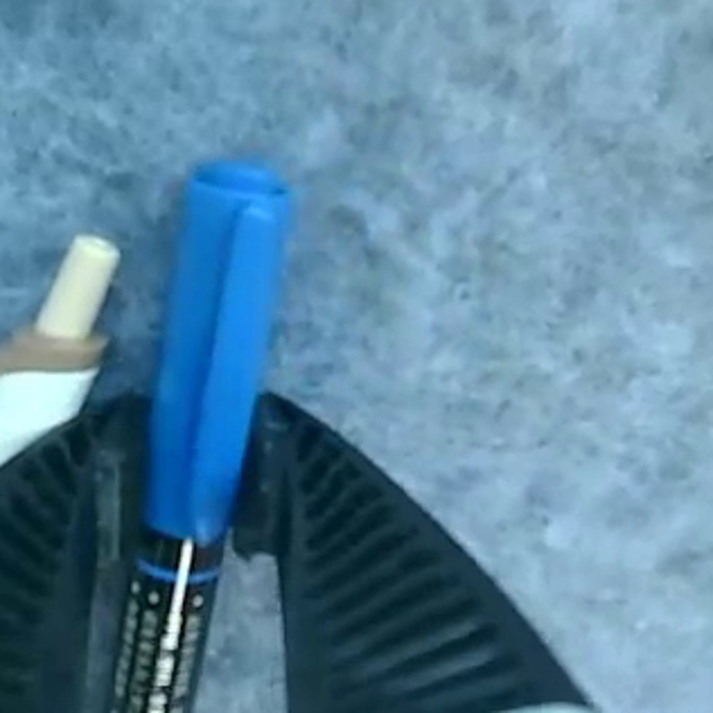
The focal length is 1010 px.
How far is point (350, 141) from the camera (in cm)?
11.4
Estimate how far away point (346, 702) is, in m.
0.08
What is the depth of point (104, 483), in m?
0.11
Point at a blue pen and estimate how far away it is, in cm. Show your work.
Position in the image: (235, 204)
Opposite edges: (150, 463), (239, 478)
Apparent size = √((239 − 150)² + (478 − 463)²) = 90 px
Actual size ≈ 1.0 cm
Depth = focal length × actual size / apparent size = 1010 × 1.0 / 90 = 11.2 cm
